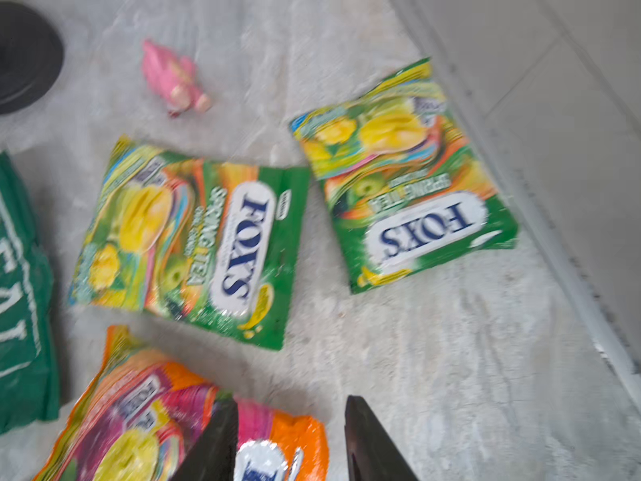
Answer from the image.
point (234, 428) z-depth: 0.075m
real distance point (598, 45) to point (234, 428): 0.326m
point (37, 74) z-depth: 0.232m
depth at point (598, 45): 0.229m
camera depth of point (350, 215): 0.216m
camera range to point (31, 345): 0.176m
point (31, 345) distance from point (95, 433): 0.096m
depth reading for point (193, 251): 0.192m
